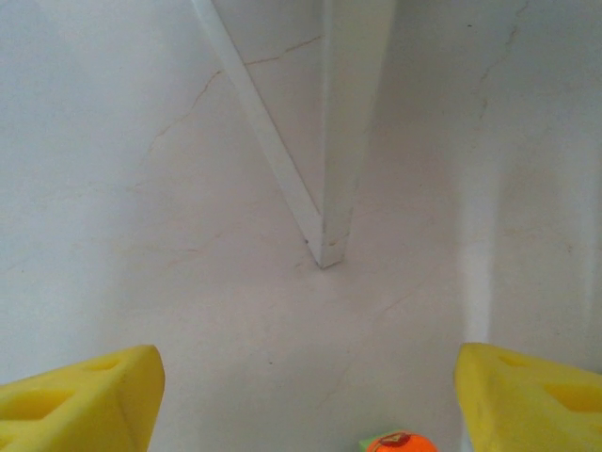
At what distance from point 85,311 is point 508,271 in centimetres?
20.1

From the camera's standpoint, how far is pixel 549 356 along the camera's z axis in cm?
16.2

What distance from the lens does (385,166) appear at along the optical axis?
0.20 meters

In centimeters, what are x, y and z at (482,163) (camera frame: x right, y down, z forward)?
(9.7, -3.3, 19.9)

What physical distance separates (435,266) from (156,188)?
0.15m

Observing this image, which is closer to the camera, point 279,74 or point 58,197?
point 58,197

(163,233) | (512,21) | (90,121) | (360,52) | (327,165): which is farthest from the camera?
(512,21)

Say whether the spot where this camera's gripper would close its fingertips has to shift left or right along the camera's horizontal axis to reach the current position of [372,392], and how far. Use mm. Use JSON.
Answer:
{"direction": "right", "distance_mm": 29}

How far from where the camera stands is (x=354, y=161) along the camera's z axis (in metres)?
0.10

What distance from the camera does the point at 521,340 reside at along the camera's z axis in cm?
16.5

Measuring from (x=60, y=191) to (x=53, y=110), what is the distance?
55 millimetres

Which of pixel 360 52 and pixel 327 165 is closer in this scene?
pixel 360 52

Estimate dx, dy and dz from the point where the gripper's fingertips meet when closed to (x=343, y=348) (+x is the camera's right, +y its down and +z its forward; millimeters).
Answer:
(17, 20, 71)

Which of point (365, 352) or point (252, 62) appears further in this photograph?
point (252, 62)

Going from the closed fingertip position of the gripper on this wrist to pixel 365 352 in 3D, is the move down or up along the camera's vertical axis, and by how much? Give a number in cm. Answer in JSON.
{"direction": "down", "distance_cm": 2.1}

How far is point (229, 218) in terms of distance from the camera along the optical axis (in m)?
0.19

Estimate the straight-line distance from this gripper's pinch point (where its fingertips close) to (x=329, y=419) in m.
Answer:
0.08

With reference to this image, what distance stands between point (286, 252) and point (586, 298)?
14.3 centimetres

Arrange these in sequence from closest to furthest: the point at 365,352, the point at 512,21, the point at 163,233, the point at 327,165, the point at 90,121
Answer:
the point at 327,165, the point at 365,352, the point at 163,233, the point at 90,121, the point at 512,21

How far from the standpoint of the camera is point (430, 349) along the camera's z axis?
0.537ft

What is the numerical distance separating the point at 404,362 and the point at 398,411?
0.066 feet

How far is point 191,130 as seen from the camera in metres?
0.21

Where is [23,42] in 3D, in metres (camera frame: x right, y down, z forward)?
(-0.176, -0.116, 0.232)

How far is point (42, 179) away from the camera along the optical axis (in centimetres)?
19.6

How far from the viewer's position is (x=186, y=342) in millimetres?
166

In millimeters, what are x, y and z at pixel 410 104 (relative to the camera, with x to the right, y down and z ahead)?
(63, -70, 213)
